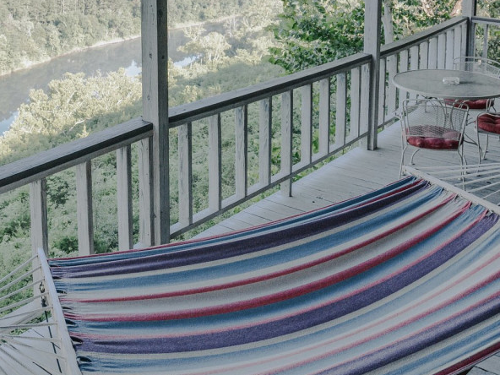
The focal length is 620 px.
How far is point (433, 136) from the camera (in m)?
4.17
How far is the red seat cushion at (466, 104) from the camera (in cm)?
499.2
